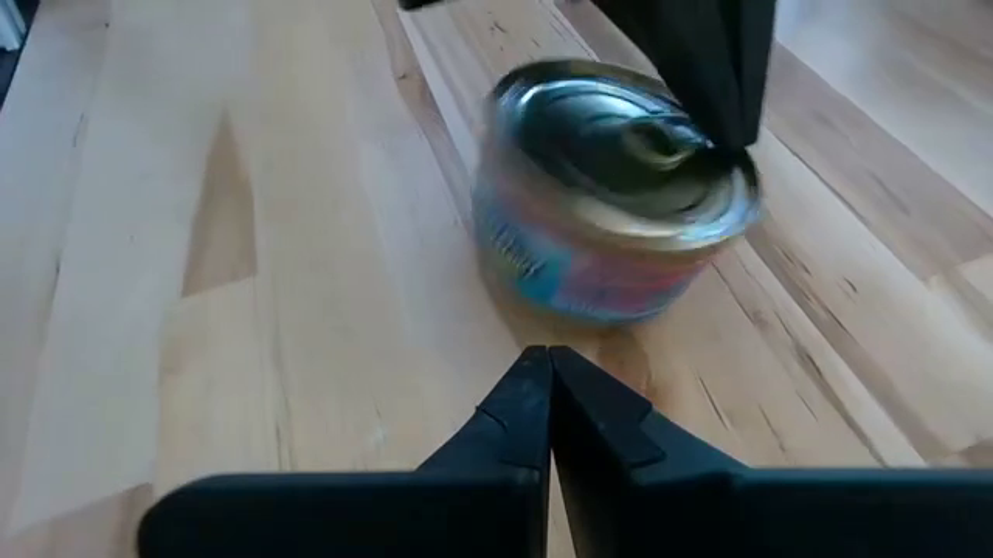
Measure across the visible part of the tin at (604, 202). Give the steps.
True span ≈ 7.9 cm
Edges: (488, 106), (693, 276)
Span in pixels = √((693 - 488)² + (276 - 106)²) = 266 px
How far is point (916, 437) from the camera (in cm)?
14.8
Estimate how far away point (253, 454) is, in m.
0.162
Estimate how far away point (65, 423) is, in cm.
17.3
